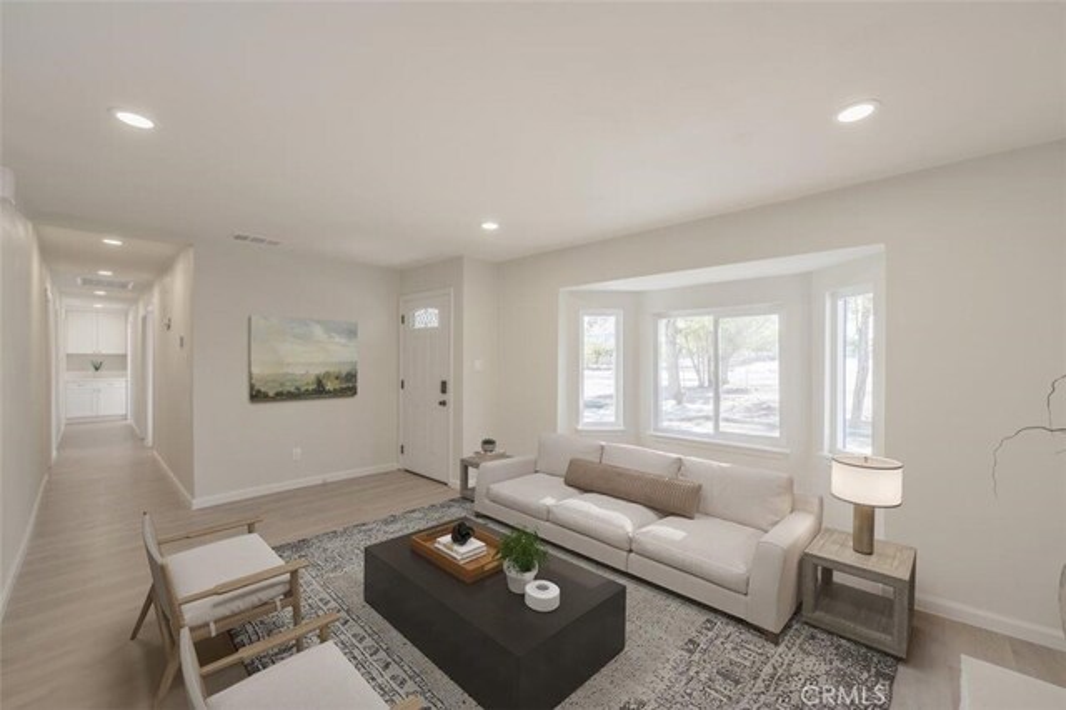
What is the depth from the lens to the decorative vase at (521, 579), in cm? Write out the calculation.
Edge pixels: (502, 569), (538, 569)
Physical span parallel to the image plane: about 17.7 cm
Apparent span = 538 - 502 = 36 px
Focal length: about 450 px
Distance from the camera = focal length * physical span / apparent span = 450 * 17.7 / 36 = 221.2 cm
